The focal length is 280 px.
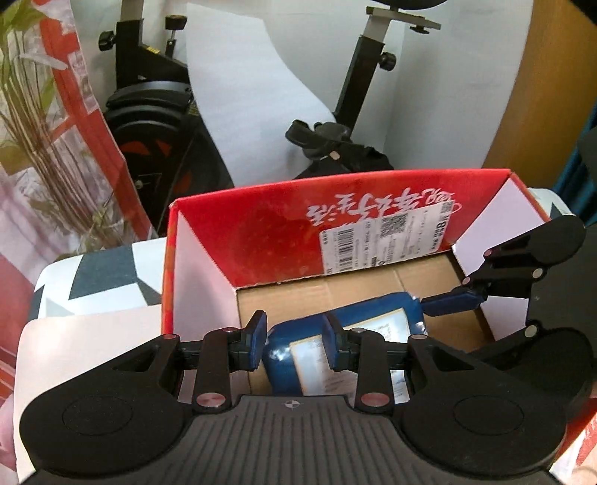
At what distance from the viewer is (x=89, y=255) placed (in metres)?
0.311

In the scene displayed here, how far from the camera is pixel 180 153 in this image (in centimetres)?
66.9

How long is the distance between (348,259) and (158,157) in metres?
0.643

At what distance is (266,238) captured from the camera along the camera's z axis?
0.214 meters

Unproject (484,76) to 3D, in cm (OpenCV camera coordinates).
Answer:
(46.2, -42.2, 44.9)

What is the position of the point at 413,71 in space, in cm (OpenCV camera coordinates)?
(41.3, -61.7, 74.0)

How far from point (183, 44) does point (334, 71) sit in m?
0.526

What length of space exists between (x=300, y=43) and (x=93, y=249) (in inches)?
32.43

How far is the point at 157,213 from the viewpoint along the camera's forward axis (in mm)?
806

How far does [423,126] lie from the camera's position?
2.591 ft

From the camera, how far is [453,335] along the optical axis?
0.772ft

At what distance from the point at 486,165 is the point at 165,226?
3.142 ft

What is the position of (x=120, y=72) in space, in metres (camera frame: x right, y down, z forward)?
(-0.412, -0.428, 0.467)

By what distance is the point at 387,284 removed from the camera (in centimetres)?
27.3

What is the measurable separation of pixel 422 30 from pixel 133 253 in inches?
31.65

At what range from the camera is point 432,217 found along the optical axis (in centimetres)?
23.2

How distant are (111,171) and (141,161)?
7.08 inches

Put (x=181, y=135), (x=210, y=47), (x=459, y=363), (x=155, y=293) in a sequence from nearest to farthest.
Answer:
(x=459, y=363) < (x=155, y=293) < (x=210, y=47) < (x=181, y=135)

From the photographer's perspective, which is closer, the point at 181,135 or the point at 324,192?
the point at 324,192

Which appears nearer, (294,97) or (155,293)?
(155,293)

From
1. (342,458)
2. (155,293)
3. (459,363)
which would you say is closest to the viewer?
(342,458)

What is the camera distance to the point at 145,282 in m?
0.285

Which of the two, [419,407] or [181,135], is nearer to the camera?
[419,407]
